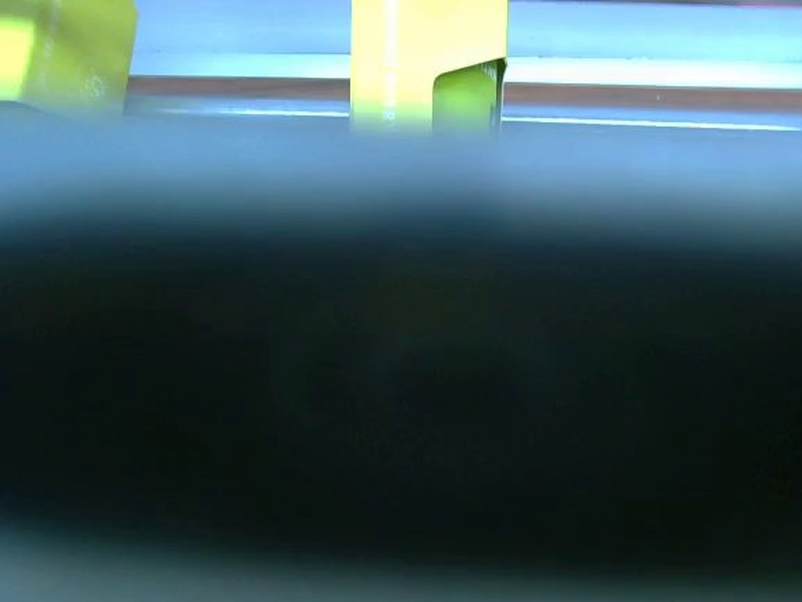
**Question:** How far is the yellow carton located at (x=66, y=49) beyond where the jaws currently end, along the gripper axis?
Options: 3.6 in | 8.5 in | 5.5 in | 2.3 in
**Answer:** 3.6 in

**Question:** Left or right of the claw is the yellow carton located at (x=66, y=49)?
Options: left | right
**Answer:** left

